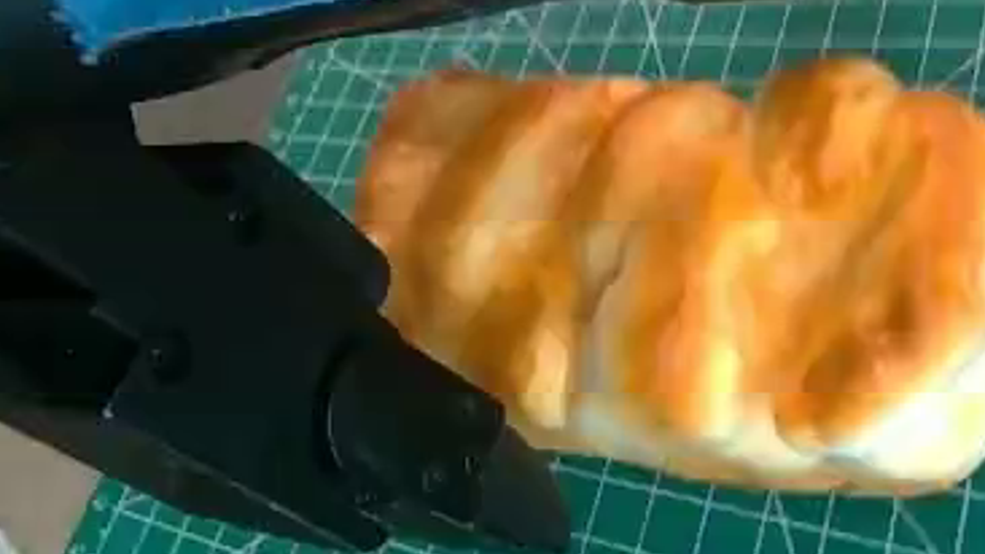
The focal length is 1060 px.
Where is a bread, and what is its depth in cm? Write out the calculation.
Location: (701, 283)
Edge pixels: (690, 84), (690, 474)
Span in the image = 474 - 84 = 390 px
Actual span ≈ 5.5 cm
Distance from the camera = focal length · actual span / span in the image = 1060 · 5.5 / 390 = 14.9 cm
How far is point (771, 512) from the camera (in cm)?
16.0
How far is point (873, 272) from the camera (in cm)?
13.1
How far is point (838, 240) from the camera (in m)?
0.14
